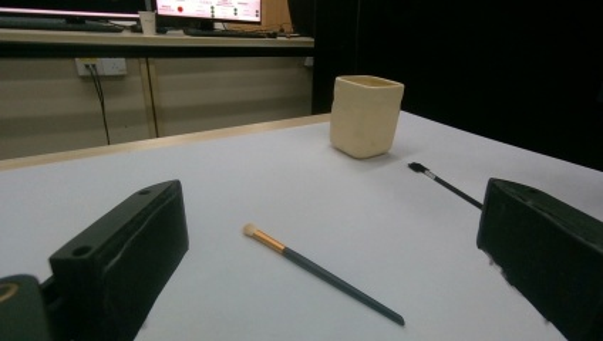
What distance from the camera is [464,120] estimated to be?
1.027 meters

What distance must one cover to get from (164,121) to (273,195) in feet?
4.448

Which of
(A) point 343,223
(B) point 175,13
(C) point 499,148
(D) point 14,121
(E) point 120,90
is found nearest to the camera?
(A) point 343,223

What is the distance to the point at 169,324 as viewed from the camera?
20.2 cm

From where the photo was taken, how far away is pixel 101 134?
1.338 m

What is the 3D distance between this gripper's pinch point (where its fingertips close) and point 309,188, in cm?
26.8

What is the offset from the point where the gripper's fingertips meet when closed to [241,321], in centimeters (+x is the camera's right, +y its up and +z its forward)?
(-5.1, -9.5, 9.5)

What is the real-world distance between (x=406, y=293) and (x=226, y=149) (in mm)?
325

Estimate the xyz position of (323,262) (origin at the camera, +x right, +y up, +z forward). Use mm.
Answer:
(18, -78, 266)

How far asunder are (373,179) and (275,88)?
1.488 metres

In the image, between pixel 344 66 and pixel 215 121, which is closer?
pixel 344 66

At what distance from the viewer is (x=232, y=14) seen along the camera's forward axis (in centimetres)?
178.0

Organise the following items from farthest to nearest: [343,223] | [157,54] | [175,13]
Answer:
[175,13], [157,54], [343,223]

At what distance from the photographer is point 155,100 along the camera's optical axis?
145.5 cm

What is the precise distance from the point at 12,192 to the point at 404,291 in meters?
0.404

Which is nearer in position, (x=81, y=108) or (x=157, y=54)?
(x=157, y=54)

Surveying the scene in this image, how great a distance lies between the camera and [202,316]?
0.210 m

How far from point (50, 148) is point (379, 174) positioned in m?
1.395

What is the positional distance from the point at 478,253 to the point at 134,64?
1.476m

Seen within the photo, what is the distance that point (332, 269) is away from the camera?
260 mm

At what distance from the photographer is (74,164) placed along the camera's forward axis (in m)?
0.389

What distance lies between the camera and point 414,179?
1.389ft

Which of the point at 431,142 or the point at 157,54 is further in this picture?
the point at 157,54

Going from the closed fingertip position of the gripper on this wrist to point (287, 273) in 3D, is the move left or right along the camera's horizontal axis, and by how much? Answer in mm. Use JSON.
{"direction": "left", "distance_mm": 21}

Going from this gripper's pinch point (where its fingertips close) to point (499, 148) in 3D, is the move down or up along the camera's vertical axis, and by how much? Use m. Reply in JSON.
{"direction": "up", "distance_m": 0.049}

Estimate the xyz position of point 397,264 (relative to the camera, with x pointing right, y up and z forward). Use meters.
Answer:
(0.083, -0.082, 0.269)

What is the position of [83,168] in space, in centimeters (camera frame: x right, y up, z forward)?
(-27.3, 0.3, 38.2)
